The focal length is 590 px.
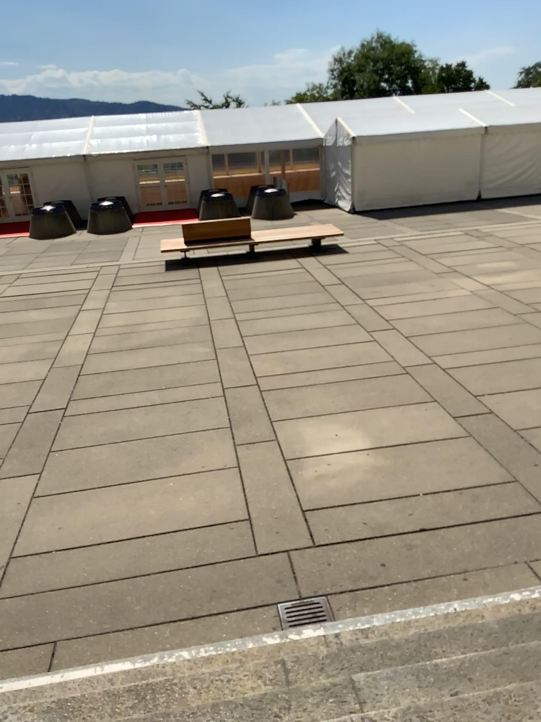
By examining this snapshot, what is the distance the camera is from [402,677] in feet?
8.35

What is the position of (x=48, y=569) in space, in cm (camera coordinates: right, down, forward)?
(-147, 144, 395)

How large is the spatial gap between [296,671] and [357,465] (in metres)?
2.31

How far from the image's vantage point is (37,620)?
3.54 meters

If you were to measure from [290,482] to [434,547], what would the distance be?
1269 mm

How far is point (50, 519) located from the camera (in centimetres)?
451

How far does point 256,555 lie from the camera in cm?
396

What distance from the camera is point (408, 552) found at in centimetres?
390

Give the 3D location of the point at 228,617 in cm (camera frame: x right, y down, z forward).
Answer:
(-24, 156, 352)

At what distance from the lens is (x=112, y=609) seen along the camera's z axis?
3.62 metres

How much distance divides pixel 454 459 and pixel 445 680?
8.29ft

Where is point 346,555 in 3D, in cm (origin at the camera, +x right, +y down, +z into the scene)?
(51, 133, 391)

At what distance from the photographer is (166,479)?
4.94 metres

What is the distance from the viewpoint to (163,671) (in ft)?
9.55

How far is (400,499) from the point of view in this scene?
444cm

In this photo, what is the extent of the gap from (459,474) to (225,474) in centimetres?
188
